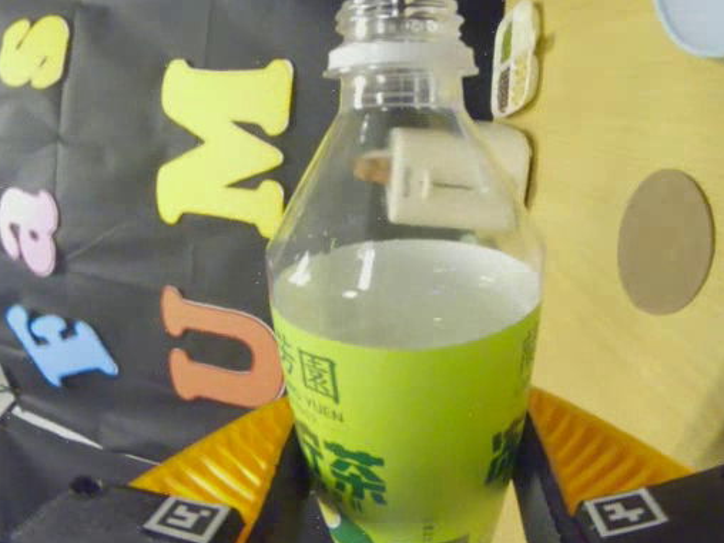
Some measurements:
**What's the straight distance from the open bottle at pixel (x=405, y=292) over to the coaster at pixel (x=664, y=241)? Report lengths in centimeters. Roughly is fine. Answer in JSON.**
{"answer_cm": 28}

**What's the straight distance from the spot at (x=723, y=394) over to the spot at (x=245, y=187)? Report lengths in centimeters. Roughly is fine. Answer in JSON.**
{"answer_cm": 79}

**What's the straight distance from the spot at (x=449, y=462) over to the spot at (x=654, y=147)? Report lengths in centimeters. Roughly is fine. Answer in JSON.**
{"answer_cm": 32}

**What's the straight distance from the spot at (x=113, y=260) over to the spot at (x=197, y=275)? Report lengths in centimeters. Roughly is fine. Answer in JSON.**
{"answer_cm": 21}

**How far does the camera sit from the coaster at pixel (x=664, y=241)? Report lengths in centimeters. Roughly is fine. Answer in JSON.**
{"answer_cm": 27}

**Is the spot at (x=449, y=462) or is the spot at (x=654, y=147) the farther one from the camera? Answer in JSON.**
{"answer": "spot at (x=654, y=147)"}

